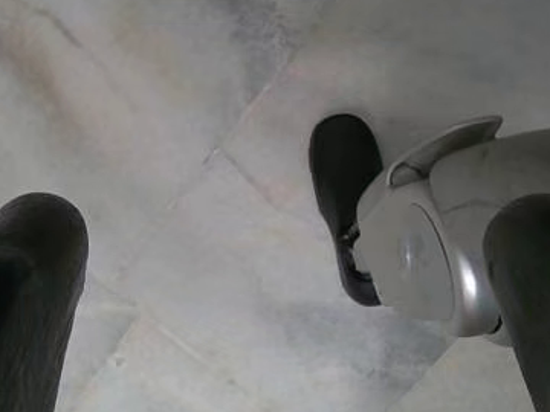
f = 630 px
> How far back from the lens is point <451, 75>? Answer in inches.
23.3 in
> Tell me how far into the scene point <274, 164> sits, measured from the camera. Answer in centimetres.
60.7 cm
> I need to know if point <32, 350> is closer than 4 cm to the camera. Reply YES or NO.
NO
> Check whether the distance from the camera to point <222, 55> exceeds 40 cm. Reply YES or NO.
YES
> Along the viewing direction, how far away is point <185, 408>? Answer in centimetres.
64.9 cm
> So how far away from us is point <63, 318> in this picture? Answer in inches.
3.5 in
